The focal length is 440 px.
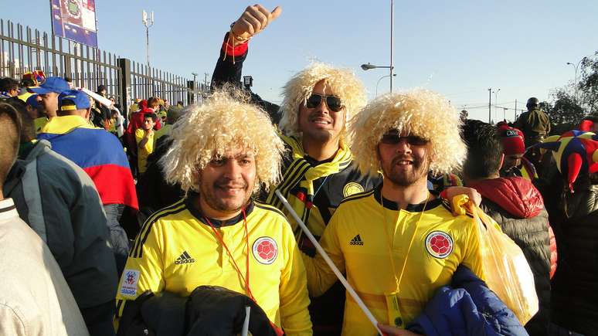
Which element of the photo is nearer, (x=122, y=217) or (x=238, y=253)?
(x=238, y=253)

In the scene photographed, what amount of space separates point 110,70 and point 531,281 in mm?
11946

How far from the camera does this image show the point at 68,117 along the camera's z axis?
4016mm

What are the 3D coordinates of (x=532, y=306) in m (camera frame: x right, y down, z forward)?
(1.15, 0.68, 2.16)

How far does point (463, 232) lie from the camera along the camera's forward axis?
235 centimetres

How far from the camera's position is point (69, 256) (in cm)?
266

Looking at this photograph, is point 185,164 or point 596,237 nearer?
point 185,164

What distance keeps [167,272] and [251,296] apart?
0.43 meters

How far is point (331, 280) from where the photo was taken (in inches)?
101

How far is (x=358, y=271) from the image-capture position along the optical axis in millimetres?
2391

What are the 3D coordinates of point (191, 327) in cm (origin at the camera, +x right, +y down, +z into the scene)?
(-41, 61, 168)

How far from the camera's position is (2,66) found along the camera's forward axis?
8336 mm

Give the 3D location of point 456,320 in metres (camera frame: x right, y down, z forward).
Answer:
(0.71, 0.69, 1.98)

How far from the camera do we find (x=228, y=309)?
170 cm

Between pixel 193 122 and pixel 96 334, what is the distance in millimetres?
1572

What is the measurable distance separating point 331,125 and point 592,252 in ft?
6.62

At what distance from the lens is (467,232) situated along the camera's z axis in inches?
92.4

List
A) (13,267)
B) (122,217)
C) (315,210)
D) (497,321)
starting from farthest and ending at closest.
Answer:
(122,217) → (315,210) → (497,321) → (13,267)

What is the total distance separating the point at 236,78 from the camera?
10.8 feet

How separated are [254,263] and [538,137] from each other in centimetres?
696

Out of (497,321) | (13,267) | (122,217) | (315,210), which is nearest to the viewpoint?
(13,267)

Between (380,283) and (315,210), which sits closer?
(380,283)

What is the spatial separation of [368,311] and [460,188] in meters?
0.85
